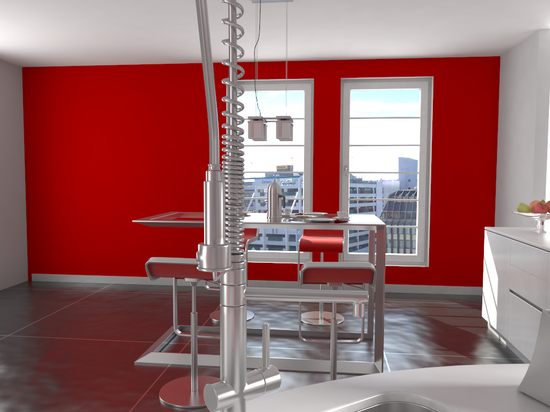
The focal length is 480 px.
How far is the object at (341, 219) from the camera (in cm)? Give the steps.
Endpoints: (331, 218), (349, 218)
True span ≈ 12.7 cm
Apparent span = 349 - 331 = 18 px
Distance from the camera = focal length × true span / apparent span = 480 × 12.7 / 18 = 338.7 cm
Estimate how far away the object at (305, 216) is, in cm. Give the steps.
Endpoints: (289, 216), (318, 216)
True span ≈ 21.1 cm
Apparent span = 318 - 289 = 29 px
Distance from the camera = focal length × true span / apparent span = 480 × 21.1 / 29 = 349.2 cm
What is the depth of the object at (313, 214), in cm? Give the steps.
Endpoints: (302, 213), (328, 213)
True span ≈ 20.2 cm
Apparent span = 328 - 302 = 26 px
Distance from the camera = focal length × true span / apparent span = 480 × 20.2 / 26 = 372.9 cm
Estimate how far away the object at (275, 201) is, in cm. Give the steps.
Endpoints: (274, 180), (274, 222)
True span ≈ 30.8 cm
Apparent span = 222 - 180 = 42 px
Distance from the camera = focal length × true span / apparent span = 480 × 30.8 / 42 = 352.0 cm
